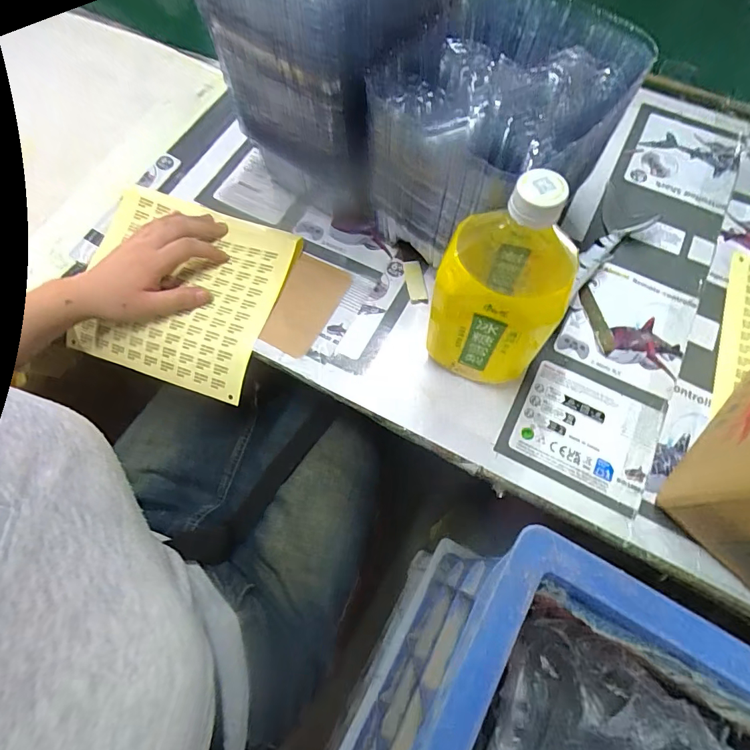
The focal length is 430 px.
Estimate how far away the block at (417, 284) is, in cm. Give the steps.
Edge pixels: (410, 261), (420, 303)
Physical size ≈ 4.6 cm
Size in the image = √((420 - 410)² + (303 - 261)²) = 43 px
Distance from the camera = focal length × physical size / size in the image = 430 × 4.6 / 43 = 46.0 cm
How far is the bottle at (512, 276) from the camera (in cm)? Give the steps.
Edge pixels: (554, 171), (470, 380)
Physical size ≈ 17.6 cm
Size in the image = √((554 - 470)² + (380 - 171)²) = 225 px
Distance from the camera = focal length × physical size / size in the image = 430 × 17.6 / 225 = 33.6 cm
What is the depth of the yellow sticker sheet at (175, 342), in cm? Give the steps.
Edge pixels: (91, 258), (267, 320)
Physical size ≈ 19.8 cm
Size in the image = √((267 - 91)² + (320 - 258)²) = 187 px
Distance from the camera = focal length × physical size / size in the image = 430 × 19.8 / 187 = 45.5 cm
